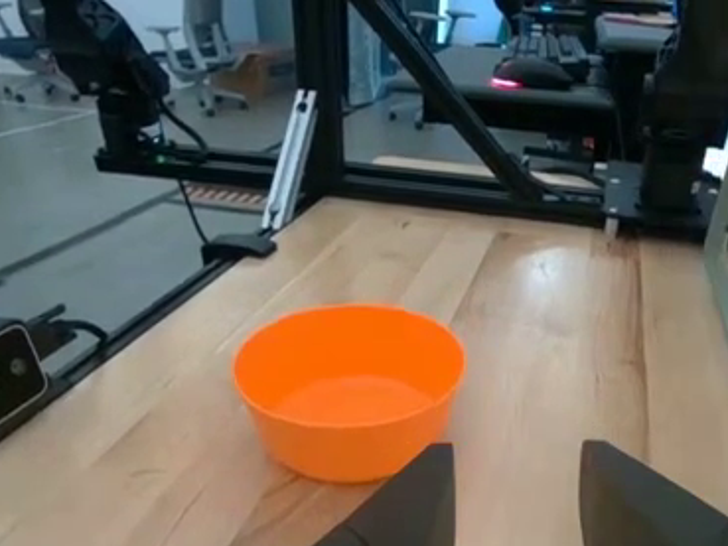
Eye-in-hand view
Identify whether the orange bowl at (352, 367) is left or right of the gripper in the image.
left

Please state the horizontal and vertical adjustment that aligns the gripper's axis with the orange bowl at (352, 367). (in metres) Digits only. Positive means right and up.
-0.078, -0.086

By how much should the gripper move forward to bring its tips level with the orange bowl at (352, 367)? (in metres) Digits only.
0.266

